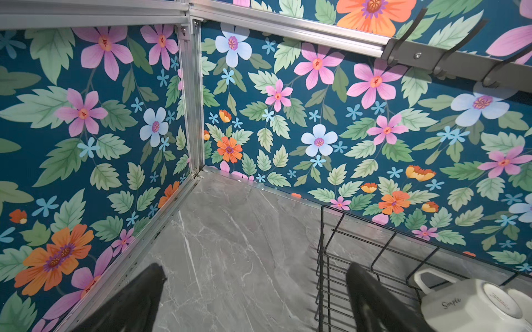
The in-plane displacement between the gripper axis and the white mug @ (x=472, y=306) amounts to 33.7 cm right and 22.4 cm down.
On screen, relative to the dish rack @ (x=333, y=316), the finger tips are higher.
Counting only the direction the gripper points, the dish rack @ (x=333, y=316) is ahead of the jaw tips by 13.6 cm.
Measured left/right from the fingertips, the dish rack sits 14.8 cm right.
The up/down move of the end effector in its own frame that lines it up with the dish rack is 31.6 cm down.
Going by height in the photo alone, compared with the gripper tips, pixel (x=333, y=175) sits higher.
